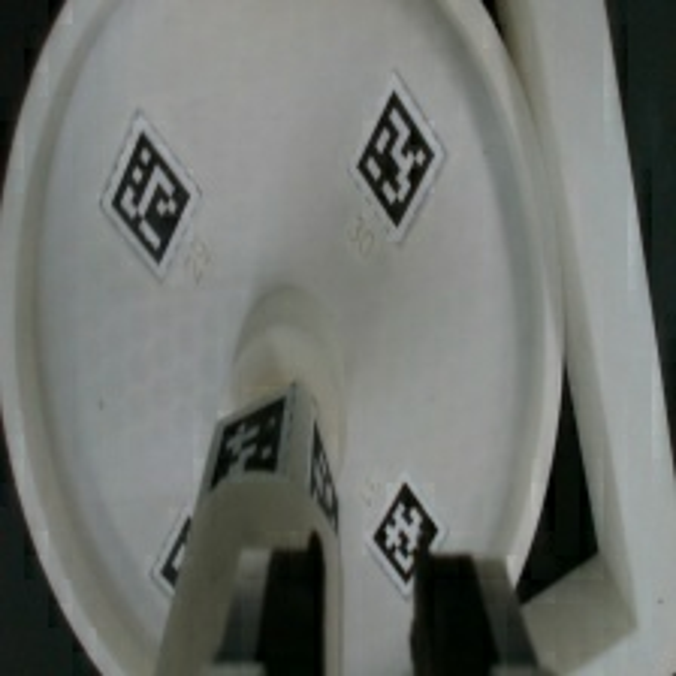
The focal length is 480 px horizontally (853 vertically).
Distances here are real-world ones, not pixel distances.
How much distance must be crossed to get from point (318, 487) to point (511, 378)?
108 millimetres

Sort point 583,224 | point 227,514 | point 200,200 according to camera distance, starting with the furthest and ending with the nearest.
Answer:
1. point 200,200
2. point 583,224
3. point 227,514

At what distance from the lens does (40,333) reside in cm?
17.6

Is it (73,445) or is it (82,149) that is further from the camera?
(73,445)

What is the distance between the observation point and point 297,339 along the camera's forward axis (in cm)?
15.9

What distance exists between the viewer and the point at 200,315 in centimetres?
18.2

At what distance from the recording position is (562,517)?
0.200 meters

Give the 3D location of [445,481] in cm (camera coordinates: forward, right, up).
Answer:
(19.8, 4.3, -3.5)

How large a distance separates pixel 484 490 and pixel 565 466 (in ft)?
0.108

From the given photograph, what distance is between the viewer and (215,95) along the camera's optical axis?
0.167 m

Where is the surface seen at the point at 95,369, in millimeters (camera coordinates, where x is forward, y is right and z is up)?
(184, -95, -8)

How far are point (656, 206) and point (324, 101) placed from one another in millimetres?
125

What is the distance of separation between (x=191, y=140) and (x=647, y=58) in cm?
16.3

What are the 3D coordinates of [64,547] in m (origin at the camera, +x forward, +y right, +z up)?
(0.187, -0.109, -0.047)

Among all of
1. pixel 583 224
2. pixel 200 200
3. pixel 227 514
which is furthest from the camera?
pixel 200 200

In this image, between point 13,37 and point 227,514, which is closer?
point 227,514

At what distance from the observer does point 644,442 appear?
0.165 metres

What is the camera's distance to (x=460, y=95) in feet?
0.554

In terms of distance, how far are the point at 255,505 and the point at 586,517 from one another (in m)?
0.159

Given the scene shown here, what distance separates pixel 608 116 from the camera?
0.144 meters

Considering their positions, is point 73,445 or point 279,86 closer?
point 279,86

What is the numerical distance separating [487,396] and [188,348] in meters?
0.118

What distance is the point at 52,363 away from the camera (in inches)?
7.11
